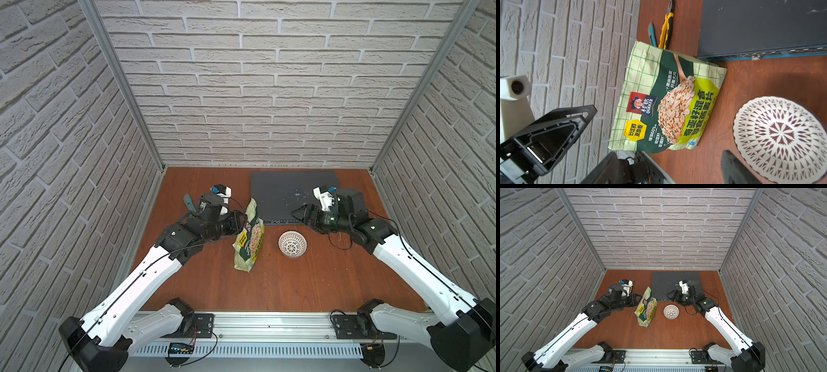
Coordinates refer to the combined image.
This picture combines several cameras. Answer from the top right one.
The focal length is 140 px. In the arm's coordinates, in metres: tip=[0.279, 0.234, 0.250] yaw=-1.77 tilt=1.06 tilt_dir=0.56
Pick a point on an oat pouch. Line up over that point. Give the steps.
Oat pouch: pixel (668, 96)
Where the gripper would land: (773, 133)
Error right in the picture ≈ -0.132 m
Error up in the picture ≈ 0.060 m
Picture right, in the arm's axes = (cos(yaw), sin(yaw)) = (cos(-1.77), sin(-1.77)) = (-0.198, -0.980)
Picture up, in the arm's axes = (-sin(yaw), cos(yaw)) = (0.980, -0.198)
Move = error right × picture right + error up × picture up = -0.132 × (-0.198, -0.980) + 0.060 × (0.980, -0.198) = (0.085, 0.117) m
New position = tip + move = (0.279, 0.234) + (0.085, 0.117) = (0.364, 0.351) m
Length of the move = √(0.085² + 0.117²) = 0.145 m
Lined up already (within 0.02 m)? 0.145 ≥ 0.02, so no
